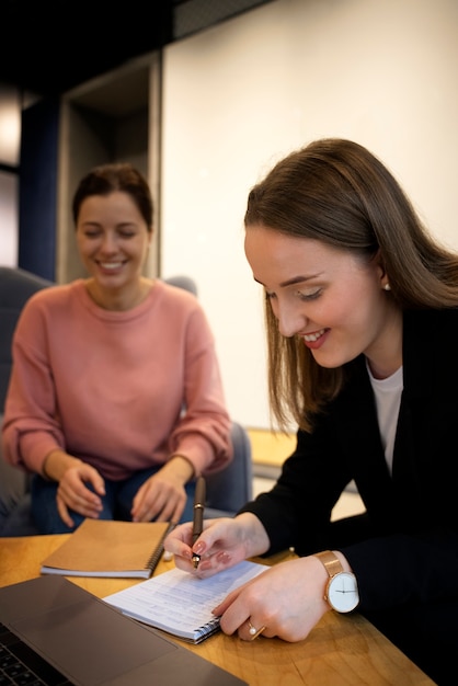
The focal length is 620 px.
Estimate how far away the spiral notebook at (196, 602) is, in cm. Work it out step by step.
Edge pixels: (104, 601), (267, 566)
Physical size ≈ 21.2 cm
Apparent size = √((267 − 104)² + (601 − 566)²) = 167 px
Distance = focal length × physical size / apparent size = 620 × 21.2 / 167 = 78.7 cm
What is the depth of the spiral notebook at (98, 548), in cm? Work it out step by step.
Edge pixels: (41, 572), (170, 527)
Physical size ≈ 21.3 cm
Apparent size = √((170 − 41)² + (572 − 527)²) = 137 px
Distance = focal length × physical size / apparent size = 620 × 21.3 / 137 = 96.4 cm
